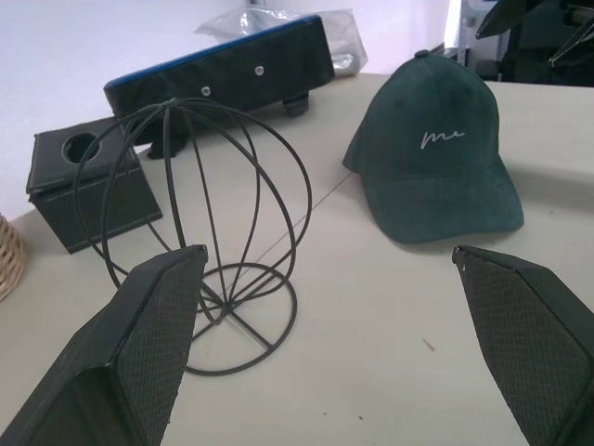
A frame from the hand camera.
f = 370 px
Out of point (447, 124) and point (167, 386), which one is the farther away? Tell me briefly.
Point (447, 124).

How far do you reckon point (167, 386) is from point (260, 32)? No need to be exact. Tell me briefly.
Approximately 23 in.

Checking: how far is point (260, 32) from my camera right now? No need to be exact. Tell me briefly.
22 in, roughly.

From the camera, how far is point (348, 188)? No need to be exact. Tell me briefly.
Around 18 in.

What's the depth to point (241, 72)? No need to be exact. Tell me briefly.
It's roughly 22 in from the lens.

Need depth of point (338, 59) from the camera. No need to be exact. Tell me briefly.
30 in.

